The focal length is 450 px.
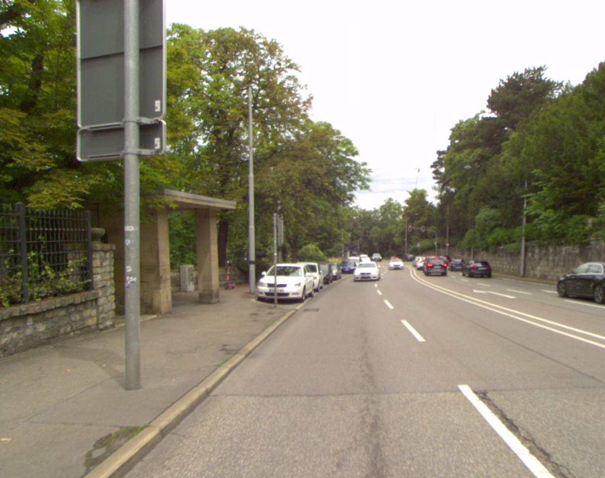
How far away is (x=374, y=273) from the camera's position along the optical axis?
3401 cm

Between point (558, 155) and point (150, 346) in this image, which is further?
point (558, 155)

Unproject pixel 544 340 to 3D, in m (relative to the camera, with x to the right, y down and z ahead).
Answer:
(5.52, 2.30, 9.65)

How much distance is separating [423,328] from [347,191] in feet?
50.7

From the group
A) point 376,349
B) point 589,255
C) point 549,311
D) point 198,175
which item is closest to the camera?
point 376,349

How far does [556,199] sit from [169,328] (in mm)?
23025

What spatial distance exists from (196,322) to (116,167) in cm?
701

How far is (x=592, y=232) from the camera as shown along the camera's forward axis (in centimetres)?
2173

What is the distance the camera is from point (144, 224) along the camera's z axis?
11.2m

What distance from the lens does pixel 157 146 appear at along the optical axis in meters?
5.38

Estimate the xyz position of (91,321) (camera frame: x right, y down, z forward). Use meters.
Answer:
(-3.97, 1.60, 8.97)

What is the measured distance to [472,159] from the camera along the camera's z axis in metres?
58.1

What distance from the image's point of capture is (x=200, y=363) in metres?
7.18

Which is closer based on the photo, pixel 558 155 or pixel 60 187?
pixel 60 187

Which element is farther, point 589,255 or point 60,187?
point 589,255

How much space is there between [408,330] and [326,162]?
14621mm

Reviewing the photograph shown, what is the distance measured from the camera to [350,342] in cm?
1022

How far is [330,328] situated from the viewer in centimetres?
1093

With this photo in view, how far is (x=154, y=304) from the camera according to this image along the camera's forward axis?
12065 millimetres

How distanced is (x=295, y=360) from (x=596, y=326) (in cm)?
899

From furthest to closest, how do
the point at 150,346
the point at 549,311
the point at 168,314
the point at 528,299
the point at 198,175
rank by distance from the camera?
1. the point at 198,175
2. the point at 528,299
3. the point at 549,311
4. the point at 168,314
5. the point at 150,346

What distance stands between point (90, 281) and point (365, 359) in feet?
17.9

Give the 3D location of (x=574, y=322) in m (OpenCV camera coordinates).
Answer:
(7.85, 2.38, 12.17)
